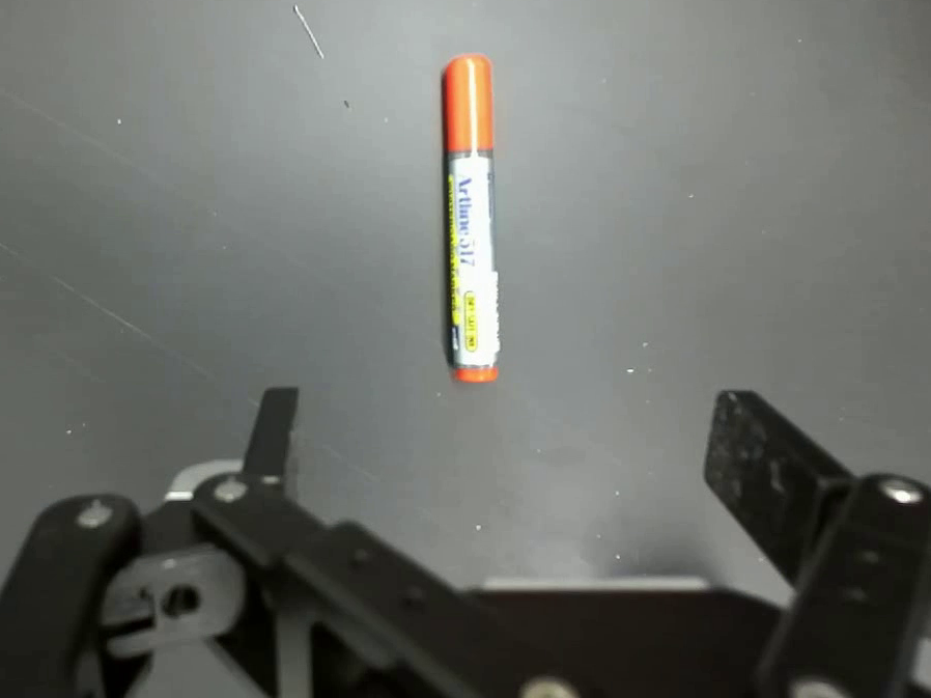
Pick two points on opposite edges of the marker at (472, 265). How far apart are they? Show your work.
True size ≈ 13.1 cm
Edges: (467, 55), (476, 382)
Size in the image = √((476 - 467)² + (382 - 55)²) = 327 px
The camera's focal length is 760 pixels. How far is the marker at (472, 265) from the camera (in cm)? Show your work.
Depth = focal length · true size / size in the image = 760 · 13.1 / 327 = 30.4 cm
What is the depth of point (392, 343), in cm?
32.7
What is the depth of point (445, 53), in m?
0.310
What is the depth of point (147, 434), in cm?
32.9
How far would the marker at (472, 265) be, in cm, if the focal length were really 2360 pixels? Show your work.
Depth = focal length · true size / size in the image = 2360 · 13.1 / 327 = 94.5 cm
